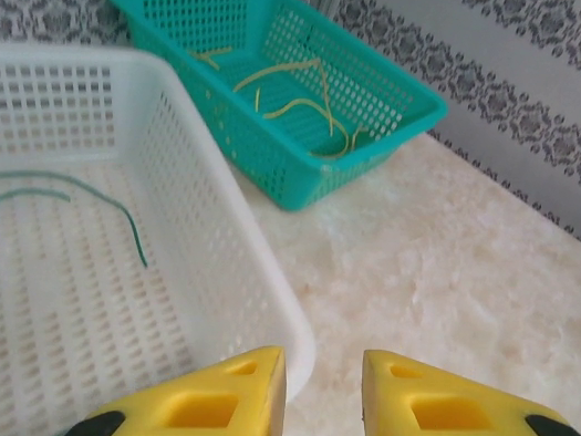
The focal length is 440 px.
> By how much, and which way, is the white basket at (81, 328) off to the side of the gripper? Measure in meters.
Around 0.177 meters left.
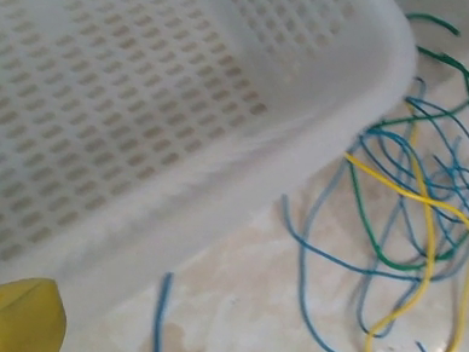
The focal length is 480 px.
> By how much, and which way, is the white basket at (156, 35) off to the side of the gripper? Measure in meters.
Around 0.087 meters left.
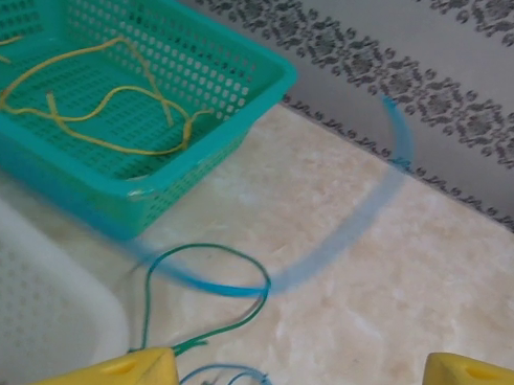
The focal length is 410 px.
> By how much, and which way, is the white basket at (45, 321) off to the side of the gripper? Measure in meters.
Around 0.140 meters left.
